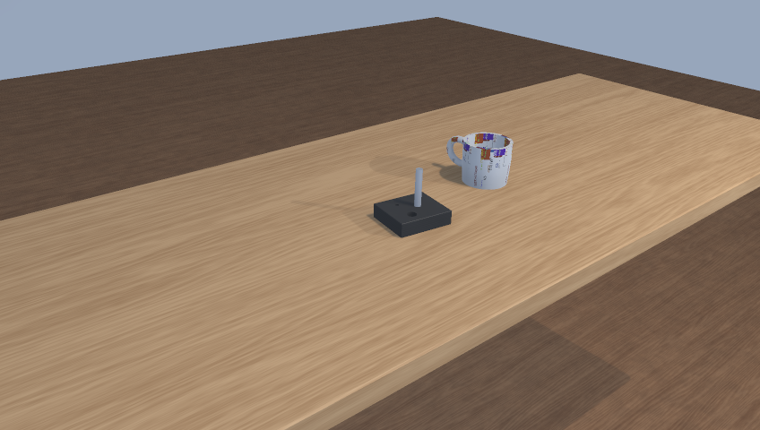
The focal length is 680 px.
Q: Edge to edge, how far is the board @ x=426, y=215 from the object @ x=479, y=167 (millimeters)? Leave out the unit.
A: 95
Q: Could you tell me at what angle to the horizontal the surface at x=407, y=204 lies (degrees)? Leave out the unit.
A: 0
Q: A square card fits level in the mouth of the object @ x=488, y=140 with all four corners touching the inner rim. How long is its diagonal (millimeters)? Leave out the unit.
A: 61
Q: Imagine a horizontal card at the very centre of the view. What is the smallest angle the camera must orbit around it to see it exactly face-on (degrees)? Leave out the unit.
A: 63
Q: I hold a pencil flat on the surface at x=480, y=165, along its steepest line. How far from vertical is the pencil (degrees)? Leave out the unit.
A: 2
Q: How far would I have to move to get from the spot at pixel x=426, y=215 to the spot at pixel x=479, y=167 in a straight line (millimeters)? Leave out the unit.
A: 150
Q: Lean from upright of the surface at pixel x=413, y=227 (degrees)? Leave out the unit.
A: 0
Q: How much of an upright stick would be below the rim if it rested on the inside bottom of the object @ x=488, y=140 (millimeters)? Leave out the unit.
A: 59
